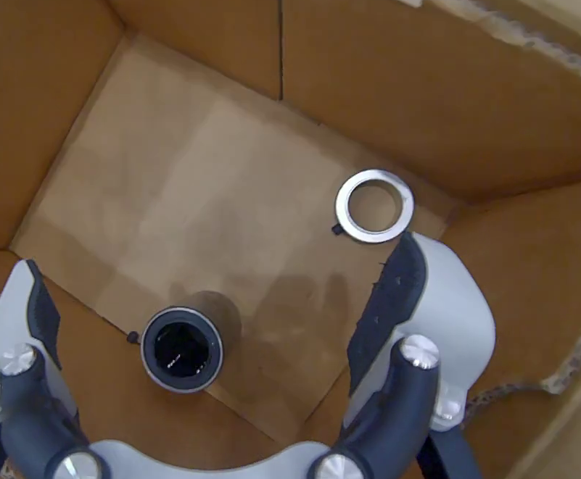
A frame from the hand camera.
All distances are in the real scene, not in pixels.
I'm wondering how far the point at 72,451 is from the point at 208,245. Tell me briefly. Approximately 0.210 metres.
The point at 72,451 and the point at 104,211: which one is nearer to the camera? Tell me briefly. It looks like the point at 72,451 is nearer.
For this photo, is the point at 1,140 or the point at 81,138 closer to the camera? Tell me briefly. Looks like the point at 1,140.
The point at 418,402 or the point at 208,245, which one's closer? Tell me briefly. The point at 418,402, I think.
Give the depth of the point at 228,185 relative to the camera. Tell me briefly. It's roughly 0.259 metres from the lens.
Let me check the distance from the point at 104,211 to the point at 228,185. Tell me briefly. The distance is about 0.104 metres.
